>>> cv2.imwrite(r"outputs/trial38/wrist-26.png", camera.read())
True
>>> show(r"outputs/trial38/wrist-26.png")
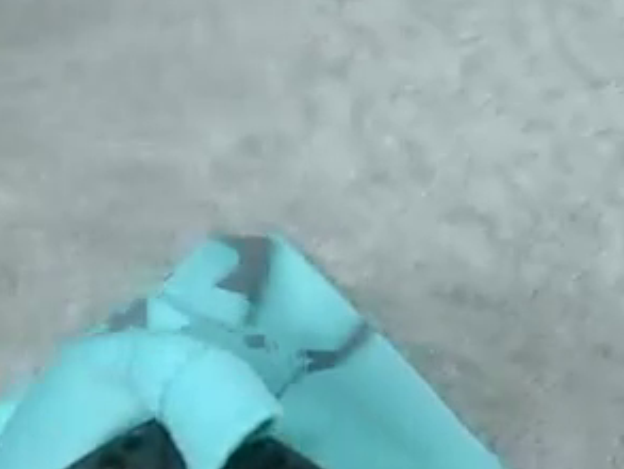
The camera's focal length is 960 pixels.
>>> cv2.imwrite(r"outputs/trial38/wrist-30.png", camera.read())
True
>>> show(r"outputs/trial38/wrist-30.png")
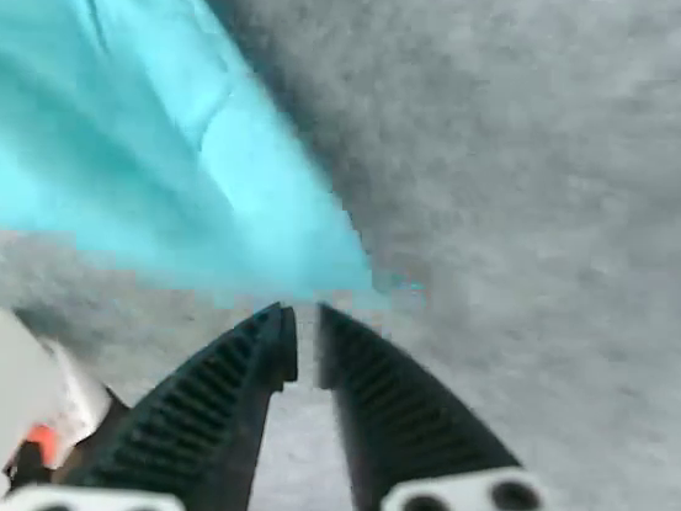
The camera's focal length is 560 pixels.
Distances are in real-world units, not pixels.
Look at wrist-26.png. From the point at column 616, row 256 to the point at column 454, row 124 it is 2.2 in.
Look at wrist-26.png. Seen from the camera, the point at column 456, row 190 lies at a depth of 9.9 in.
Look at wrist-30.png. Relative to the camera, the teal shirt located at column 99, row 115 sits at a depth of 6.7 in.
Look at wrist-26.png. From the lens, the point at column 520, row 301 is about 10.1 in away.
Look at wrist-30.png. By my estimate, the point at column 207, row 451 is 3.5 in from the camera.
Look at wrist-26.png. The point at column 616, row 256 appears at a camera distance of 10.2 in.
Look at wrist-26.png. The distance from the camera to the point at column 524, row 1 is 10.0 in.
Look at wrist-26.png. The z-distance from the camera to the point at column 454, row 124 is 9.9 in.
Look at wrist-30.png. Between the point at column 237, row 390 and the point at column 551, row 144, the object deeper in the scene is the point at column 551, row 144.
